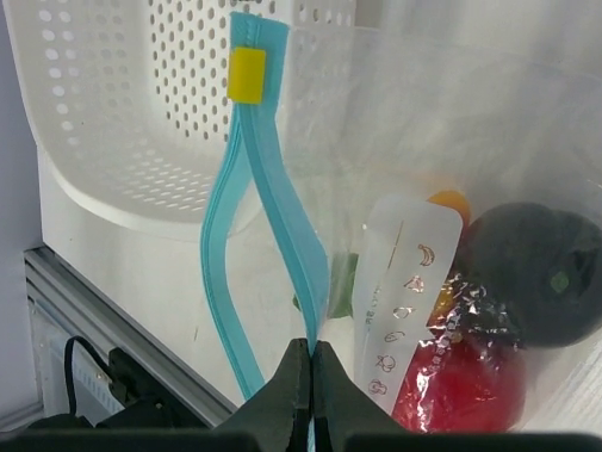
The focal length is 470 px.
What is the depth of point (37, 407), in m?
0.747
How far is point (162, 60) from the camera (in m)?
0.340
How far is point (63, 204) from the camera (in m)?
0.506
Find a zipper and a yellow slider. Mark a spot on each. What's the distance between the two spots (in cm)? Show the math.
Zipper: pixel (279, 214), depth ≈ 13.0 cm
Yellow slider: pixel (247, 73), depth ≈ 12.0 cm
Offset in the image plane ≈ 3.6 cm
Depth offset = 13.0 - 12.0 = 1.0 cm
Total distance = √(offset in the image plane² + depth offset²) = √(3.6² + 1.0²) = 3.7 cm
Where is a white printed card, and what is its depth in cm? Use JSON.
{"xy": [402, 298], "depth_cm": 20.6}
